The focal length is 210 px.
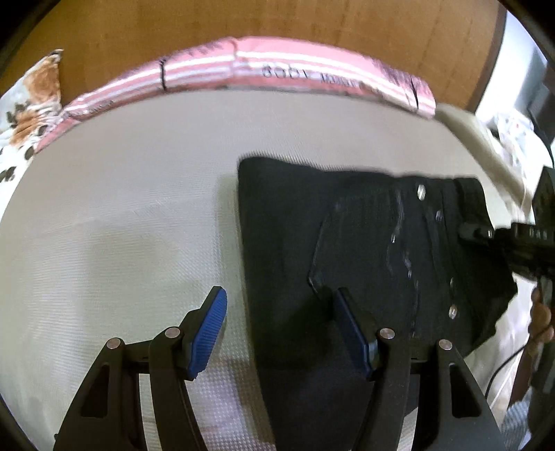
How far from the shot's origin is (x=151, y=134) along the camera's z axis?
248mm

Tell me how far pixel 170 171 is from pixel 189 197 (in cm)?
5.2

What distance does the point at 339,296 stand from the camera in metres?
0.108

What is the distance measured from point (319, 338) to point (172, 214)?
0.547 ft

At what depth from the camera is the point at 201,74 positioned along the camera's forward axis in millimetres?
296

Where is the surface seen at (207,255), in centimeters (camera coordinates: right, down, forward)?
(-5.9, 1.8, 17.2)

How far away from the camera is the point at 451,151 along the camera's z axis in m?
0.360

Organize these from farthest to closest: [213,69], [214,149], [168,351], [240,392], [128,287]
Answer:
[213,69] > [214,149] > [128,287] > [240,392] > [168,351]

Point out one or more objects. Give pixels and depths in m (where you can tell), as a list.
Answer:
- black pants (347, 250)
- bed (121, 208): 0.183 m

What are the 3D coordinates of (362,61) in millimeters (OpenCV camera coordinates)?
(194, -395, 341)

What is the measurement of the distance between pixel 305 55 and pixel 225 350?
475mm

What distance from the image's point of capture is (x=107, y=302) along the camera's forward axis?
136mm

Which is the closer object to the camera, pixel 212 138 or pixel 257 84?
pixel 212 138

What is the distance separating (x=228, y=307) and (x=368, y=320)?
10.6 cm

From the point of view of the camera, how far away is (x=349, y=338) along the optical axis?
8.8 cm

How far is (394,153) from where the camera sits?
0.943 ft

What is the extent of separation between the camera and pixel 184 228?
0.182 m

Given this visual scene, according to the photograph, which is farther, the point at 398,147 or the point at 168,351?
the point at 398,147
